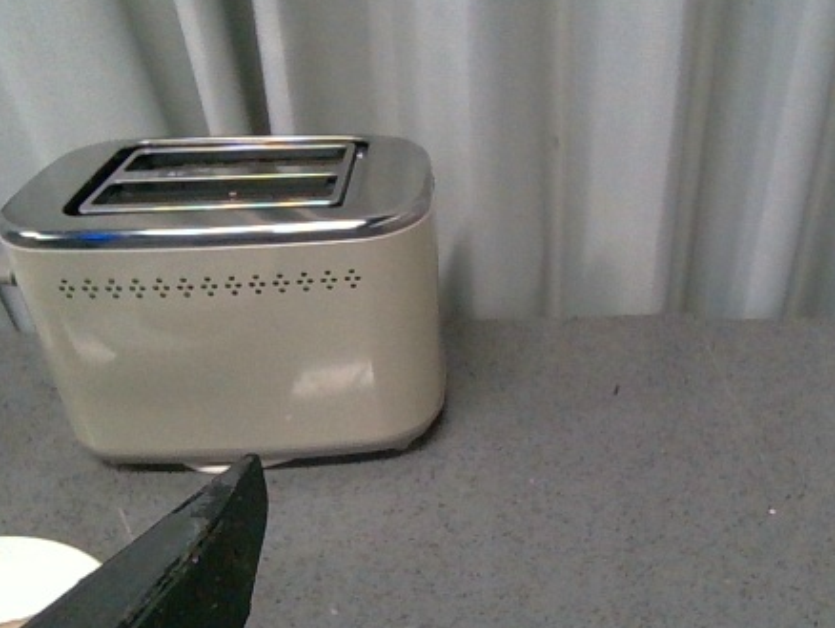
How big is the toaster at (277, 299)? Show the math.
True span ≈ 24.0 cm
Edges: (26, 307), (438, 294)
Apparent span = √((438 − 26)² + (307 − 294)²) = 412 px
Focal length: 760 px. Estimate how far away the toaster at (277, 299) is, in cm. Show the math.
Depth = focal length × true span ÷ apparent span = 760 × 24.0 ÷ 412 = 44.3 cm
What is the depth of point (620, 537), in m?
0.459
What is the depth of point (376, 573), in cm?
43.6
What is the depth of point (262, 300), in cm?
43.6
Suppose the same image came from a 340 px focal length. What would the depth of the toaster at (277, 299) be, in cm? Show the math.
Depth = focal length × true span ÷ apparent span = 340 × 24.0 ÷ 412 = 19.8 cm
